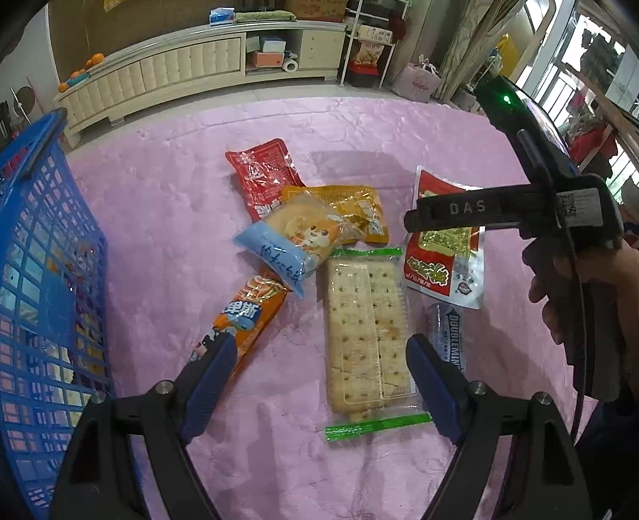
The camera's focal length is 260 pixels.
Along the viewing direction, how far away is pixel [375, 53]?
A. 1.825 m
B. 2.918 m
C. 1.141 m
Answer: C
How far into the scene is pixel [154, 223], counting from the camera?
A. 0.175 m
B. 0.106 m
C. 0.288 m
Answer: A
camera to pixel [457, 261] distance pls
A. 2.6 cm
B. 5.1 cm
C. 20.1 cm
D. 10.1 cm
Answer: C
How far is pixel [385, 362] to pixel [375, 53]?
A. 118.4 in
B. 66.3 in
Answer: B
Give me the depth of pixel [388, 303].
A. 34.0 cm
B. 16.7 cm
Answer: B
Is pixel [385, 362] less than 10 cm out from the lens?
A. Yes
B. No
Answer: B
